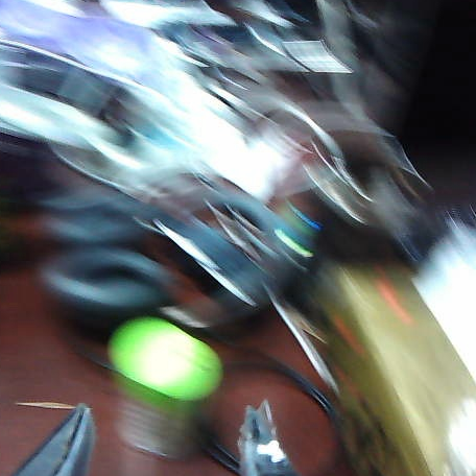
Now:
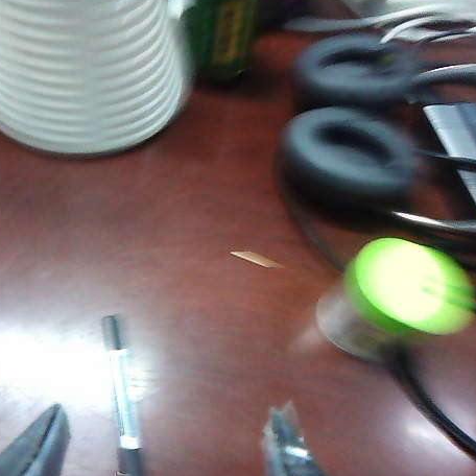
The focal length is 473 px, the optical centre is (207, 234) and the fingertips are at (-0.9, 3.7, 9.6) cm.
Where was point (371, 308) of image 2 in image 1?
[154, 394]
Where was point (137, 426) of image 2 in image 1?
out of view
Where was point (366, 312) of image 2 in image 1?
[155, 401]
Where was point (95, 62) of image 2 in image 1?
out of view
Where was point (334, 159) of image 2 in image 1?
[97, 288]
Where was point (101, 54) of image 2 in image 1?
out of view
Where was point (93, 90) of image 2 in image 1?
out of view
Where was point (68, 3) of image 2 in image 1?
out of view
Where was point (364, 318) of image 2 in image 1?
[158, 409]
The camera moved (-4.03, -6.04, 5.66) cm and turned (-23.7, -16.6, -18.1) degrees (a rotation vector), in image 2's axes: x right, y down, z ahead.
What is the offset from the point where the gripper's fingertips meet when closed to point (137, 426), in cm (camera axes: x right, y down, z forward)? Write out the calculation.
Match in image 1: out of view, so can't triangulate
Estimated depth ≈ 28.0 cm
Right of the camera = (x - centre x) · depth / focal length = (137 - 207) · 28.0 / 473 = -4.1 cm
Down from the camera = (y - centre y) · depth / focal length = (426 - 234) · 28.0 / 473 = 11.4 cm
Offset = (right, down, depth) - fingertips = (-4.1, 11.4, 28.0) - (-0.9, 3.7, 9.6) = (-3.2, 7.7, 18.4) cm
Between the fingers? no
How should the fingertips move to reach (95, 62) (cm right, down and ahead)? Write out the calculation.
Match in image 1: out of view, so can't triangulate
Estimated depth ≈ 30.5 cm
Right of the camera = (x - centre x) · depth / focal length = (95 - 207) · 30.5 / 473 = -7.2 cm
Down from the camera = (y - centre y) · depth / focal length = (62 - 234) · 30.5 / 473 = -11.1 cm
Offset = (right, down, depth) - fingertips = (-7.2, -11.1, 30.5) - (-0.9, 3.7, 9.6) = (-6.3, -14.8, 20.9) cm
Between the fingers? no
